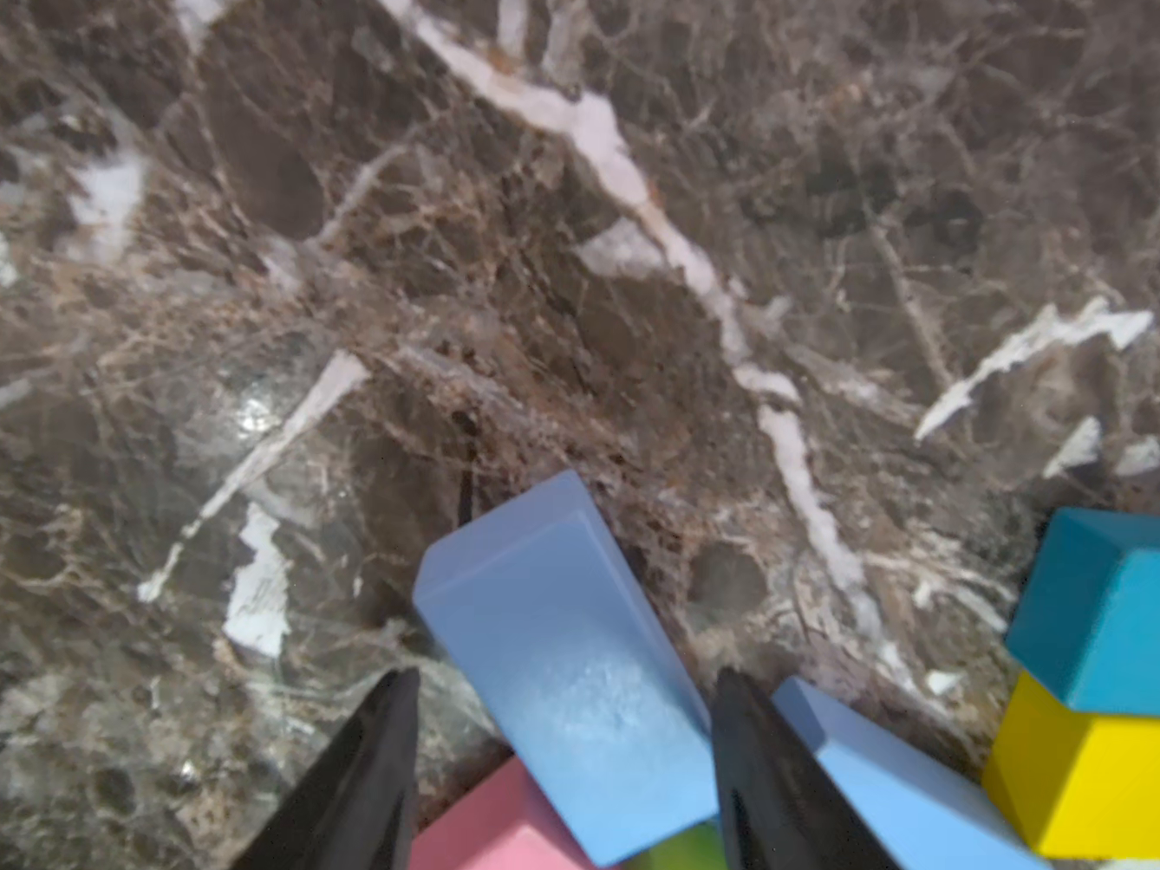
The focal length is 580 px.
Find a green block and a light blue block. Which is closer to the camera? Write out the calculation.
Green block: at (674, 859), depth ≈ 11.0 cm
Light blue block: at (530, 599), depth ≈ 8.8 cm
Compare the depths: 8.8 < 11.0
Closer: light blue block
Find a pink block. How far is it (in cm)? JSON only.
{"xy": [501, 847], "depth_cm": 10.0}
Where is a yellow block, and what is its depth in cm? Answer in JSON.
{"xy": [1102, 786], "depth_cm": 10.5}
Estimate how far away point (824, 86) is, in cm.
8.6
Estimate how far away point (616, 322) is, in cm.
9.3
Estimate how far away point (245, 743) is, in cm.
10.9
